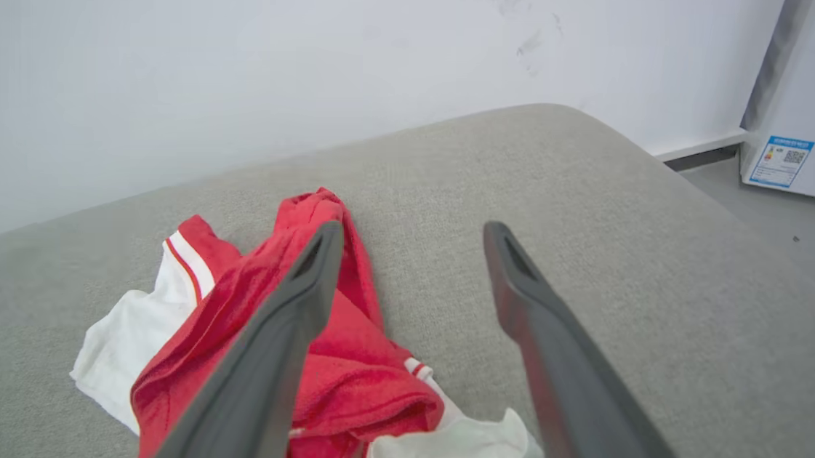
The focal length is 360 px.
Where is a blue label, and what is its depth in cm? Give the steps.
Position in the image: (780, 160)
Edge pixels: (767, 186), (794, 138)
Size in pixels = √((794 - 767)² + (186 - 138)²) = 55 px
Real size ≈ 11.0 cm
Distance = focal length × real size / size in pixels = 360 × 11.0 / 55 = 72.0 cm
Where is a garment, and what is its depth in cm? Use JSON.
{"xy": [352, 382], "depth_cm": 15.5}
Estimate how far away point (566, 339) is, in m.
0.071
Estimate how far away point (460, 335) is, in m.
0.224
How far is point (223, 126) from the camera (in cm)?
61.0
